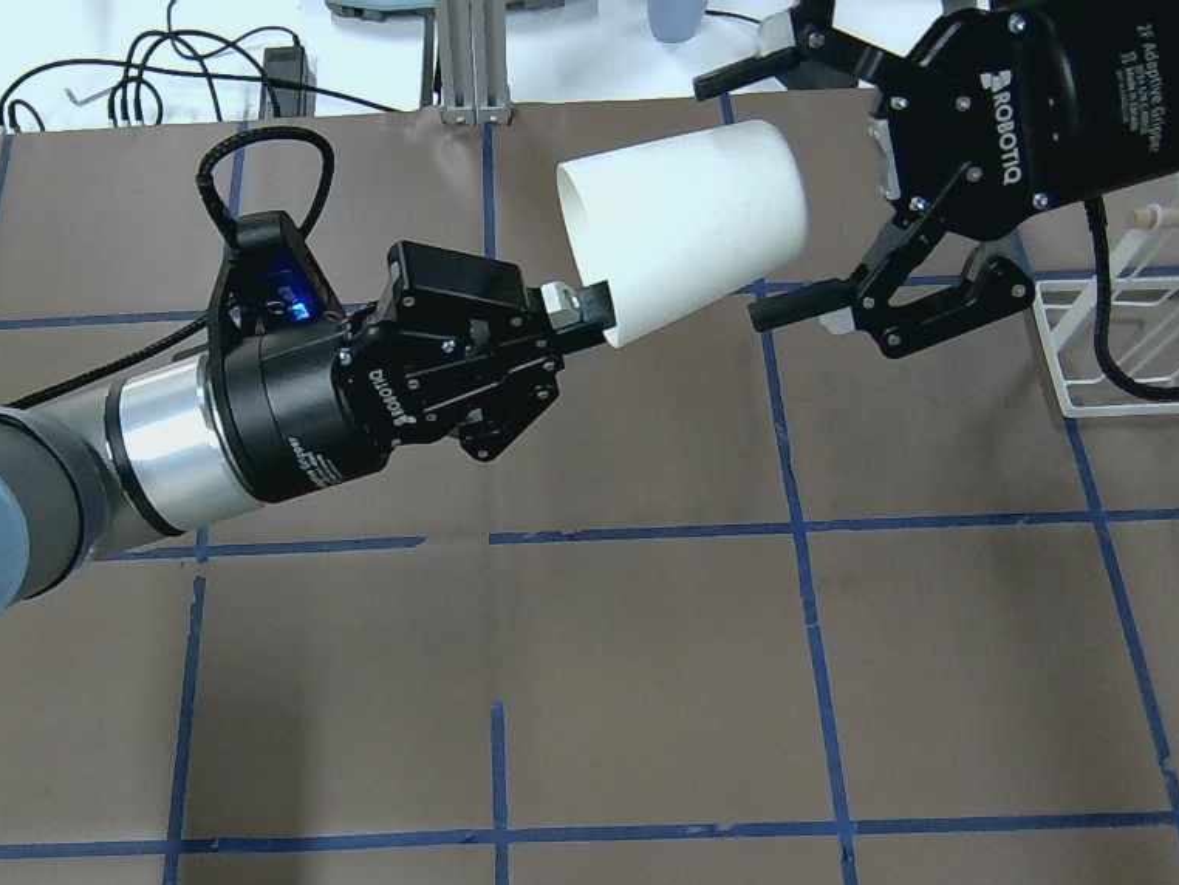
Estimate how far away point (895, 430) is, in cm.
90.4
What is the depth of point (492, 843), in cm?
78.1
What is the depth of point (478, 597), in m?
0.86
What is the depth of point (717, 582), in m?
0.86
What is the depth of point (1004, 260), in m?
0.42
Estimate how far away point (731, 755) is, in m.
0.80
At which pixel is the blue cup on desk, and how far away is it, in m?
(672, 20), 1.178 m
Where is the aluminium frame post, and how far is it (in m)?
(474, 34), 0.972 m
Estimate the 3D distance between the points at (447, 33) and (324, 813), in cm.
68.6
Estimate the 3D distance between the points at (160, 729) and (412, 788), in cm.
20.2
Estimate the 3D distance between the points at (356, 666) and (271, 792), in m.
0.12
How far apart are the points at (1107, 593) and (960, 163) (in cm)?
56.3
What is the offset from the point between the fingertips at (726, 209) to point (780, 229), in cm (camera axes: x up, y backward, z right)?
-1.2, 1.5, 1.7
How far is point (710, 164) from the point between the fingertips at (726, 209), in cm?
2.7
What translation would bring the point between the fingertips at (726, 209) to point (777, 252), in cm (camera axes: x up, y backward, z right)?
-2.0, 1.1, 1.7
